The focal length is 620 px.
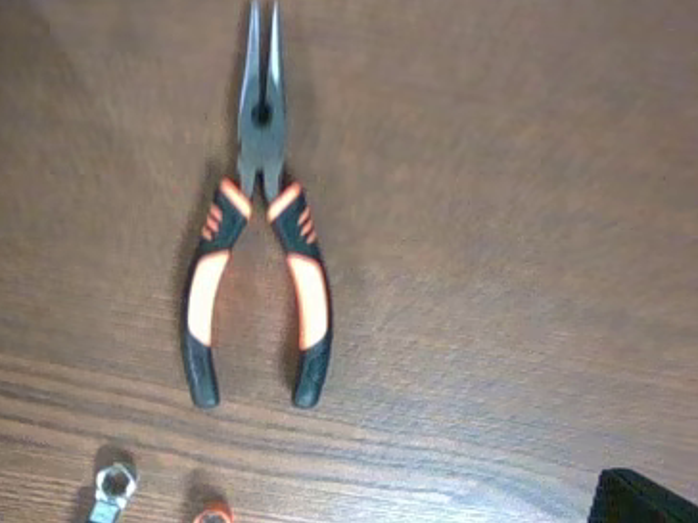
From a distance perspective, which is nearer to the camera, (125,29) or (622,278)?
(125,29)

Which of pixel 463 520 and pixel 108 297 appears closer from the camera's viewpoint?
pixel 108 297

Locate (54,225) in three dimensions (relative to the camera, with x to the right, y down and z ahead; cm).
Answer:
(-12.4, -1.5, 25.1)

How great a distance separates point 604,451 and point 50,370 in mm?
245

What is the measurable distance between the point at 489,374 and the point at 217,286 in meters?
0.125

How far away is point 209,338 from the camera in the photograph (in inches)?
10.24

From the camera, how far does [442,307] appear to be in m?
0.276

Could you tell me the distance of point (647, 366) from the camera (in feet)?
0.952

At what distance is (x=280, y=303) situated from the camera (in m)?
0.265

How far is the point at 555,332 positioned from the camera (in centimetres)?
28.4

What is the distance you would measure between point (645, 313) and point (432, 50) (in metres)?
0.151

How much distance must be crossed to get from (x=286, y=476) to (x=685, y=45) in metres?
0.262

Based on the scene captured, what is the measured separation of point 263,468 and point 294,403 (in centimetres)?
3.7

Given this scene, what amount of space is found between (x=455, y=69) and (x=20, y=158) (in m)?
0.190

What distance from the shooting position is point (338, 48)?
27.1 centimetres

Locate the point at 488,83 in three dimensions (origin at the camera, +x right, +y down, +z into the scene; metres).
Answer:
(0.060, -0.078, 0.281)

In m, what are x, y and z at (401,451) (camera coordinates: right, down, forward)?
(0.022, 0.083, 0.273)

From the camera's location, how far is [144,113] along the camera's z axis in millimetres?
258

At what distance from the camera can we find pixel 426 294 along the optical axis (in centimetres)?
27.5

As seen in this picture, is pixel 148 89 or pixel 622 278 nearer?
pixel 148 89

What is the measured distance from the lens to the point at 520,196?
0.926ft
